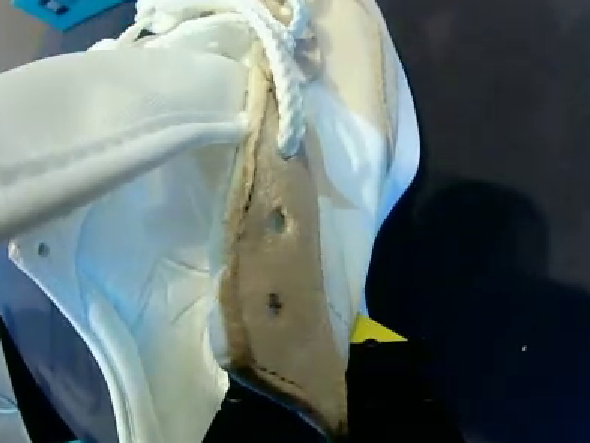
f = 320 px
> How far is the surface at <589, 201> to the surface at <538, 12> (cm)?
12.1 cm
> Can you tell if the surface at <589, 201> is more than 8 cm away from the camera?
Yep
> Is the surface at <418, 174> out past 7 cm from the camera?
Yep
